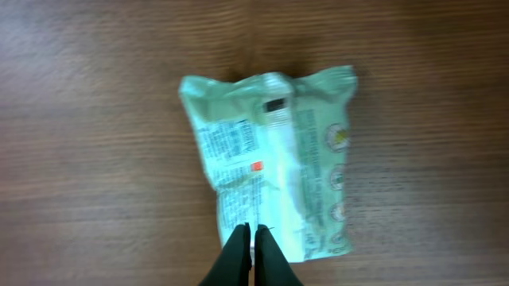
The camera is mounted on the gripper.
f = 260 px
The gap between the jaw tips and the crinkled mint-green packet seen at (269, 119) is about 4.8 centimetres.
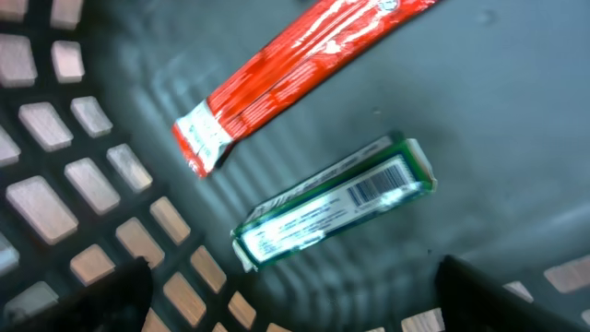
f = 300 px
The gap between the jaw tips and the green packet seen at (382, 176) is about 5.4 centimetres.
